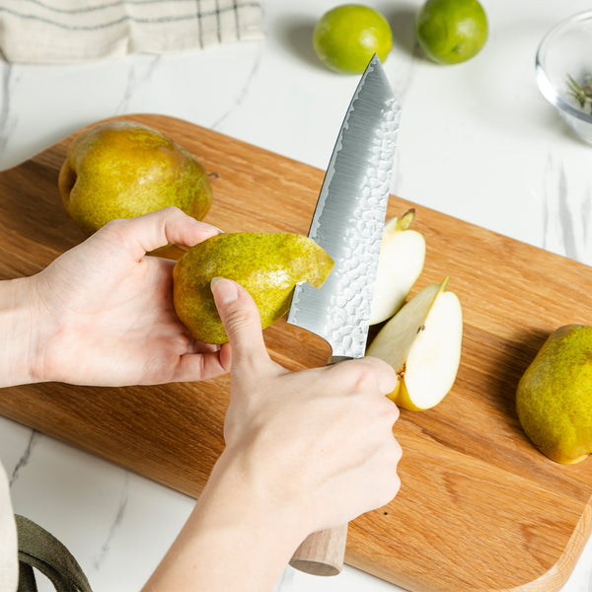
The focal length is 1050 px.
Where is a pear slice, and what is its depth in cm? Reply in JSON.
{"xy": [422, 347], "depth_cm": 62.7}
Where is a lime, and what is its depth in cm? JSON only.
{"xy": [351, 37], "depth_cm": 78.4}
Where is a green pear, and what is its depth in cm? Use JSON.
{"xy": [248, 269], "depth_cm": 55.9}
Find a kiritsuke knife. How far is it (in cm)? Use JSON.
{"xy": [350, 253], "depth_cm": 59.2}
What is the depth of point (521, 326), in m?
0.676
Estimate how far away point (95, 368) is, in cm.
60.9
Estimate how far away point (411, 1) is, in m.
0.881
